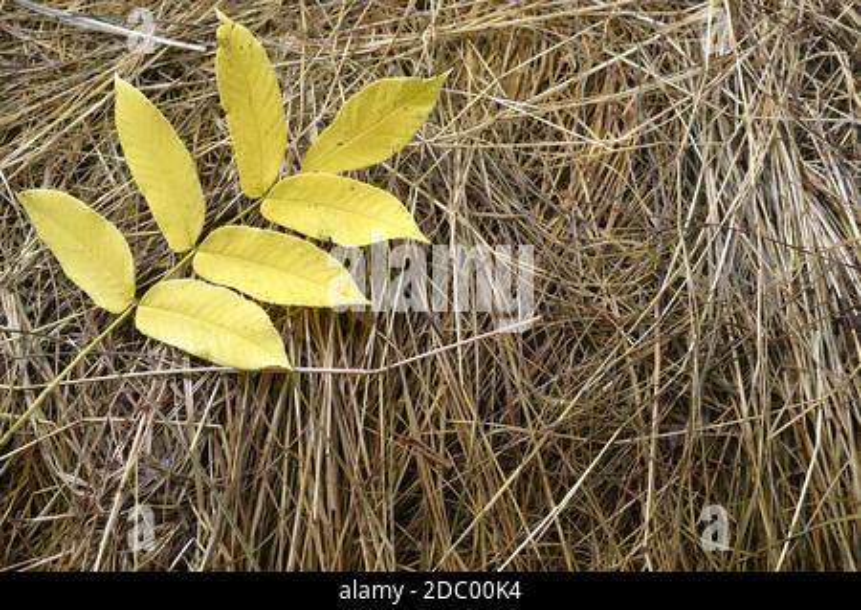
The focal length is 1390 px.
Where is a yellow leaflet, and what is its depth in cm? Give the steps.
Location: (251, 108)
Edges: (224, 16), (264, 192)
Apparent size = √((264 − 224)² + (192 − 16)²) = 180 px
Physical size ≈ 9.2 cm
Depth = focal length × physical size ÷ apparent size = 1390 × 9.2 ÷ 180 = 71.0 cm
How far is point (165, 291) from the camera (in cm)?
71.2
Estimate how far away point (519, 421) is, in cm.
72.8
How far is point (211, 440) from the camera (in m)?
0.717
